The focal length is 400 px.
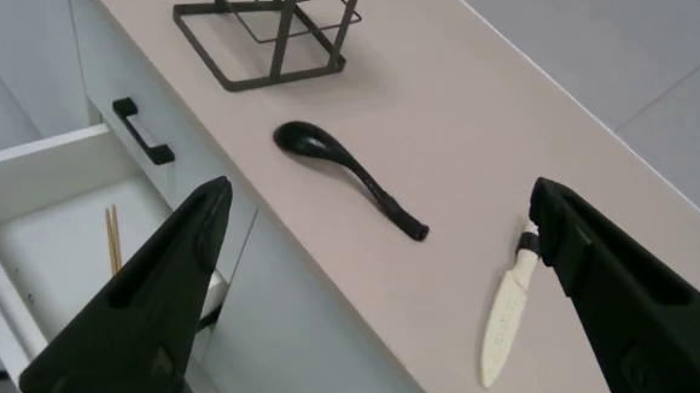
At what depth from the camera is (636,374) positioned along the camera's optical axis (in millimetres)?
75

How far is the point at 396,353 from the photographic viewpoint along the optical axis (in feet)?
0.937

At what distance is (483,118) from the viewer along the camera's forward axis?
0.538 m

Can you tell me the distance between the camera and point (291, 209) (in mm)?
324

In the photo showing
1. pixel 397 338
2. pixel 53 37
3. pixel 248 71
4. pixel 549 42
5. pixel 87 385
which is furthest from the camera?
pixel 549 42

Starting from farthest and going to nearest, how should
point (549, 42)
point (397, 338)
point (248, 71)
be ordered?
point (549, 42)
point (248, 71)
point (397, 338)

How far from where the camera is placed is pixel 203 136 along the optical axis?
1.138 ft

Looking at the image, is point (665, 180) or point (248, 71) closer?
point (248, 71)

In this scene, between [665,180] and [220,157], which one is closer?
[220,157]

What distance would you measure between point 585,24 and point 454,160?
0.412 m

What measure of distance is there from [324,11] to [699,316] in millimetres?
545

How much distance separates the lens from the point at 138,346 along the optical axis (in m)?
0.068

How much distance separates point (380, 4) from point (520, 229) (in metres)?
0.420

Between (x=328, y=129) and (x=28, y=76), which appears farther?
(x=28, y=76)

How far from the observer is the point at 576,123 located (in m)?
0.656

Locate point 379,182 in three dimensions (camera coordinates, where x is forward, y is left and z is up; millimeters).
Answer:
(382, -28, 13)

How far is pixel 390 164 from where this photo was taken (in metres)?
0.404

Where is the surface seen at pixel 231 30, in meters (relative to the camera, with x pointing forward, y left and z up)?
(0.424, 0.130, 0.179)

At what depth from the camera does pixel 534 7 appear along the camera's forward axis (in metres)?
0.685

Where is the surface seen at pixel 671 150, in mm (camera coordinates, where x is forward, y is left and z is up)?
(633, -530, 77)

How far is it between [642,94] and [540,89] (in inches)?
6.15

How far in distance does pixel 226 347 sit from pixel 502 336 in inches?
18.81

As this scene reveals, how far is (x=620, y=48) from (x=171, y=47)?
663 millimetres
